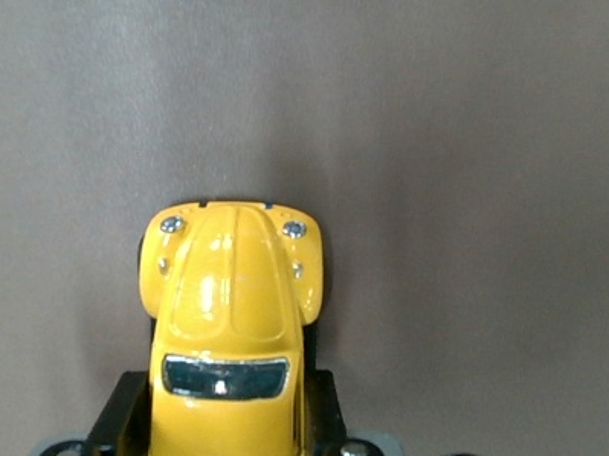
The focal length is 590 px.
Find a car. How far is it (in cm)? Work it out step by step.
Pixel: (228, 372)
Edges: (150, 369), (304, 369)
Span in the image = 304 - 150 = 154 px
Actual span: about 3.6 cm
Depth = focal length * actual span / span in the image = 590 * 3.6 / 154 = 13.8 cm
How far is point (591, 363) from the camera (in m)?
0.16
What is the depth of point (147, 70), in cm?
15.8
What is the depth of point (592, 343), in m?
0.16
